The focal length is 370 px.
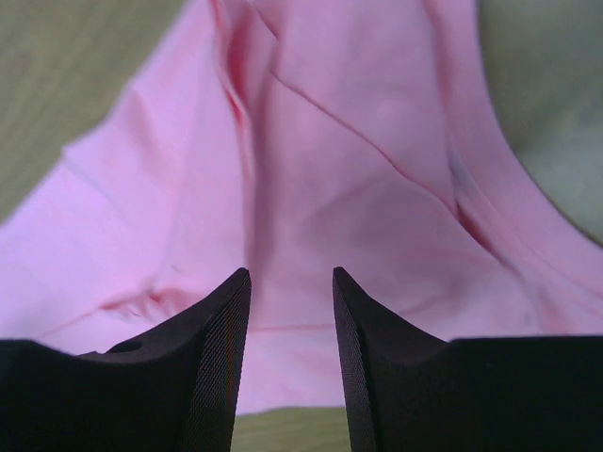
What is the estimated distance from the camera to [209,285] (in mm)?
223

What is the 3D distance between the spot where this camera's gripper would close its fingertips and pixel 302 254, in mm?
40

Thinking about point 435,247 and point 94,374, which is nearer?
point 94,374

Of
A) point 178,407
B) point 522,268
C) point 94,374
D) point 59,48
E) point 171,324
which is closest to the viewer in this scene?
point 94,374

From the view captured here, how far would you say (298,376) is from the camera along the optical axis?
0.741 feet

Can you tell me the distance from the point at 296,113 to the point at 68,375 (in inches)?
5.36

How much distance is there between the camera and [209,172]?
18.8 cm

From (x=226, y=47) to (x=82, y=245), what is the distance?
0.18m

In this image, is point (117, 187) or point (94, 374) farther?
point (117, 187)

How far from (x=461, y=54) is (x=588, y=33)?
36 mm

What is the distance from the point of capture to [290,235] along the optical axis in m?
0.19

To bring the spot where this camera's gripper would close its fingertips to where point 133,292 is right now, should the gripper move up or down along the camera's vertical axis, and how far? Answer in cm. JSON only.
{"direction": "down", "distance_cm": 2.4}

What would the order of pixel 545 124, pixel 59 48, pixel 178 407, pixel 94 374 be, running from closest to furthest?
pixel 94 374 < pixel 178 407 < pixel 545 124 < pixel 59 48

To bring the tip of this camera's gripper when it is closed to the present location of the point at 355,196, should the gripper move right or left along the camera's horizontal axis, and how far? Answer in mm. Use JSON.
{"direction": "right", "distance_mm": 28}

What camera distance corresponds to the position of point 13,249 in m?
0.29

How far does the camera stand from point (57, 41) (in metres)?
0.19

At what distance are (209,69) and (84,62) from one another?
0.254 feet

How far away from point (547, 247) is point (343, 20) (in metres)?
0.12

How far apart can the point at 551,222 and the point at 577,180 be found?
0.02 metres

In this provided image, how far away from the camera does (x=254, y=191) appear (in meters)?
0.18

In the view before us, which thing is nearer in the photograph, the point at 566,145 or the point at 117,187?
the point at 566,145

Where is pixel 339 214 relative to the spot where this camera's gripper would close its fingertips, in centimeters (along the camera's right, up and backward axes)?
(2.2, 2.6, -2.2)

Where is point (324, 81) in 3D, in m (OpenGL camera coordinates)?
(0.009, 0.059, -0.149)

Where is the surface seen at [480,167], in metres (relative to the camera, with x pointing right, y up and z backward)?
(0.067, 0.023, -0.141)

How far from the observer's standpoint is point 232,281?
0.429 feet

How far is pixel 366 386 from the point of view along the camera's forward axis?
67 mm

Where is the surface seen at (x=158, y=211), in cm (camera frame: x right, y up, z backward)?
(-8.3, 1.0, -21.3)
